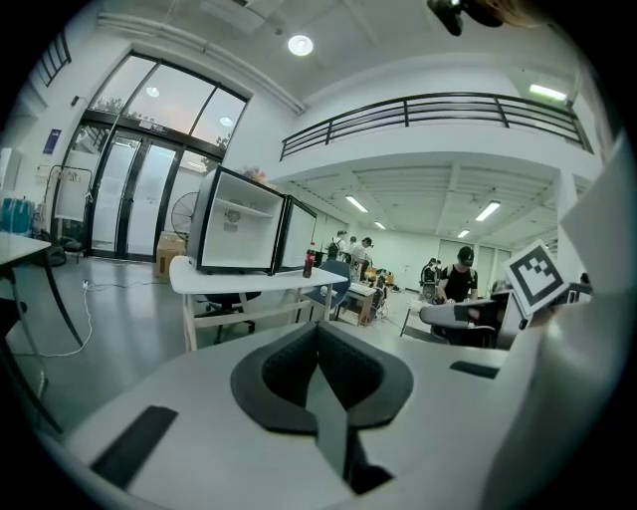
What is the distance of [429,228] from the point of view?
186.83 inches

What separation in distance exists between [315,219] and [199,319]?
1.058 m

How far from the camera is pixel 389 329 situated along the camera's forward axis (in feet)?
7.265

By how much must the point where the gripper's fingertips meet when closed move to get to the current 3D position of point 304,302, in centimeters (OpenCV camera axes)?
(-12.8, 41.4, 122.5)

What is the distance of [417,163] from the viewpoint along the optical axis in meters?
2.033

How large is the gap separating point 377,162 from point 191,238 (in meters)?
2.438

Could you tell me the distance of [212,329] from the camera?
3.885 ft

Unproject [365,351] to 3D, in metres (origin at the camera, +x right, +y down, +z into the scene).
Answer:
(0.024, 0.050, 0.066)

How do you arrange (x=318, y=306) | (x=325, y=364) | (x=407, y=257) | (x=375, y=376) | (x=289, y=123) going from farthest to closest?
(x=407, y=257)
(x=289, y=123)
(x=318, y=306)
(x=325, y=364)
(x=375, y=376)

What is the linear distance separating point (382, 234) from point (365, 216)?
109.1cm

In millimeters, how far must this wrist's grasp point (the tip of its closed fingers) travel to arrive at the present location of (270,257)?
810

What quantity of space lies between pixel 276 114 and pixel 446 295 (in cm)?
532.1

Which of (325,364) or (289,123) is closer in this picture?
(325,364)

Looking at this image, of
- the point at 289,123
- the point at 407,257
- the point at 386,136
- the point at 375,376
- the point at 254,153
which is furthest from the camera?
the point at 407,257

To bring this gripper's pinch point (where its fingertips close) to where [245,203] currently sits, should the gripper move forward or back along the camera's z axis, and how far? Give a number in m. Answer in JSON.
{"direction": "forward", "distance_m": 0.705}

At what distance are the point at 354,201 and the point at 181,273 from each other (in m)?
3.902

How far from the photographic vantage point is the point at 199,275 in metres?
0.563

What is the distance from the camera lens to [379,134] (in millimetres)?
1826

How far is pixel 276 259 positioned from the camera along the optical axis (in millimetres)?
865

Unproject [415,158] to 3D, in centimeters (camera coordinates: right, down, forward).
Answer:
(132.4, -124.8, 162.2)

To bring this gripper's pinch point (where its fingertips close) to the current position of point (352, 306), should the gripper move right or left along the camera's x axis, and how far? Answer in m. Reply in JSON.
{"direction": "right", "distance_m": 0.519}

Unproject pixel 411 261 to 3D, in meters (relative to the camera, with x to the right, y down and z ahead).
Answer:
(3.593, 0.384, 5.169)

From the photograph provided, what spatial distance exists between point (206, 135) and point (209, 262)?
363.9cm

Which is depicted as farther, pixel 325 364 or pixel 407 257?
pixel 407 257

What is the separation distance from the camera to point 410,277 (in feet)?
16.872

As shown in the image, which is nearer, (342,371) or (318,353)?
(342,371)

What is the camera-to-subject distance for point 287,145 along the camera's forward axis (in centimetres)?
345.3
